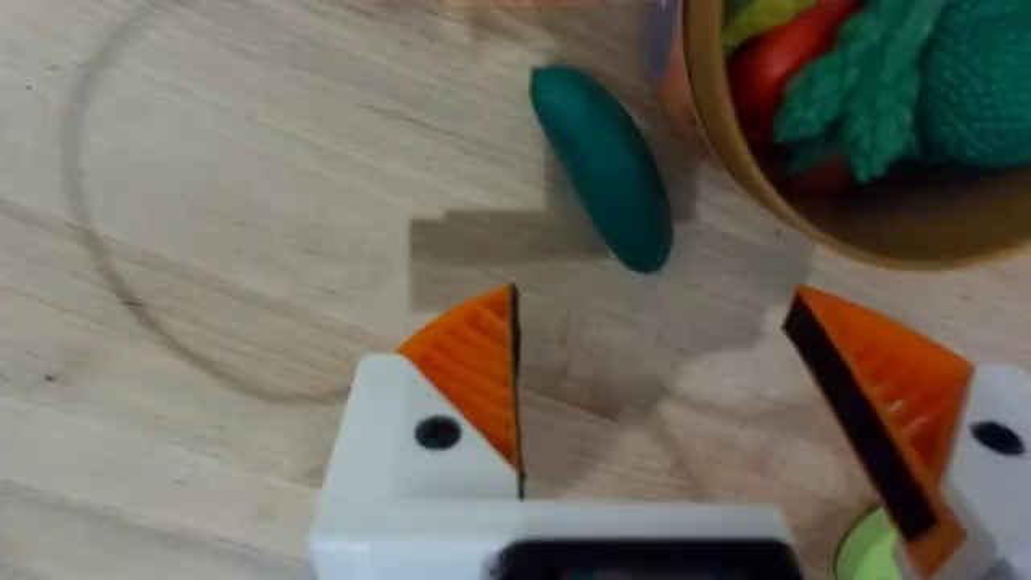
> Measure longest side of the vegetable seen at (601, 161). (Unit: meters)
The maximum extent of the vegetable seen at (601, 161) is roughly 0.088m.
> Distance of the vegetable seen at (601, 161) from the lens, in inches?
In this image, the depth of the vegetable seen at (601, 161) is roughly 8.5in.
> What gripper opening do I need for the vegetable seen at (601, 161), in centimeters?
The vegetable seen at (601, 161) has a width of 3.2cm.
